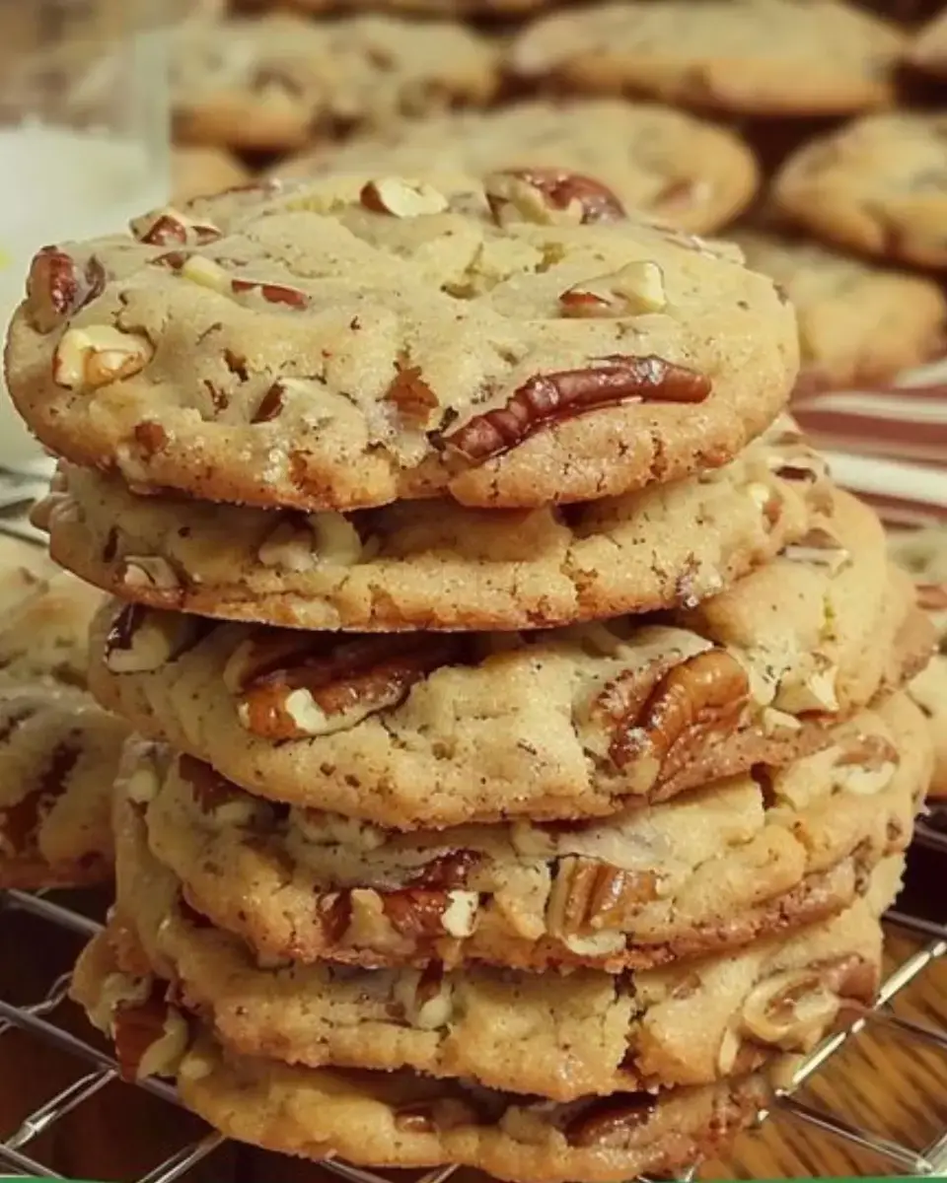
How much is the distance from the pecan half at <574, 400> to the pecan cookie at <528, 694>?
about 1.1 inches

Say the depth of the pecan cookie at <528, 694>.
about 11.2 inches

Compute the depth of the pecan half at <574, 400> in camera coordinates.
about 10.8 inches

